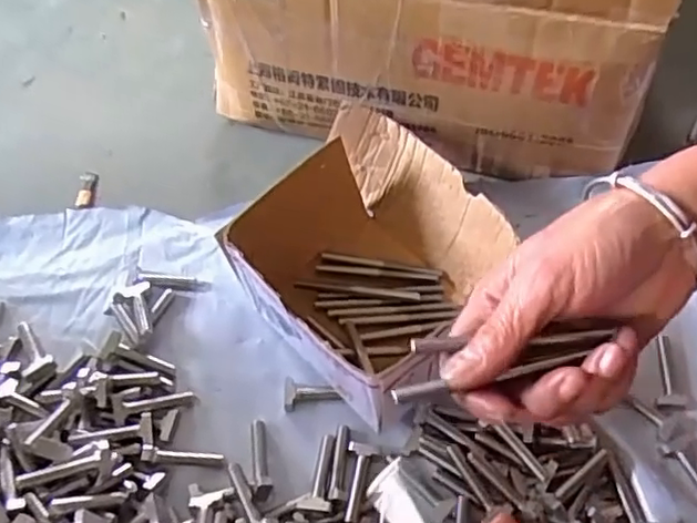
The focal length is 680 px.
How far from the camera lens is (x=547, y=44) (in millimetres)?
445

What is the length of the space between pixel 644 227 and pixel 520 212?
0.280 meters

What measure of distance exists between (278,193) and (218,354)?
126 millimetres

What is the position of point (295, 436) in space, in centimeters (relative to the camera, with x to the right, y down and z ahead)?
(-3.6, 11.9, 46.7)

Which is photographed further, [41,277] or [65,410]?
[41,277]

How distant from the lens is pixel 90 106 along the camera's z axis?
2.138ft

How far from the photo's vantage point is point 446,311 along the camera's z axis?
49.9 centimetres

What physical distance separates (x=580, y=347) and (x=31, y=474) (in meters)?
0.324

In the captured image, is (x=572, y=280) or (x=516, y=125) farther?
(x=516, y=125)

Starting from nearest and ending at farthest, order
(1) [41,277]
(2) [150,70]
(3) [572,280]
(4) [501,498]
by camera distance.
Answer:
(3) [572,280]
(4) [501,498]
(1) [41,277]
(2) [150,70]

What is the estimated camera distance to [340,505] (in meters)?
0.430

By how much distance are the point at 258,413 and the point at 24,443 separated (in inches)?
5.73

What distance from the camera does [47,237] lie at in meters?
0.567

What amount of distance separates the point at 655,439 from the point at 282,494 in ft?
0.813

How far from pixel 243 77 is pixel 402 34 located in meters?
0.151

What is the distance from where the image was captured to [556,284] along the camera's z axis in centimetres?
27.2

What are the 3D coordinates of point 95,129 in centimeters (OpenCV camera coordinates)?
(-23.3, -12.2, 63.6)

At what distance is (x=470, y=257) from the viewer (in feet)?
1.645

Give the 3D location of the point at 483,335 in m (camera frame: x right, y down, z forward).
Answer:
(0.056, 0.031, 0.282)

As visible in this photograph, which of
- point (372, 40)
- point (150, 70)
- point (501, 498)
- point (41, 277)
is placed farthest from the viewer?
point (150, 70)

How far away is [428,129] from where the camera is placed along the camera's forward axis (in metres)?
0.534

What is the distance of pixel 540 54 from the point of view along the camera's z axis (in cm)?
45.2

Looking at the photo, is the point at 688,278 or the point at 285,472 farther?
the point at 285,472
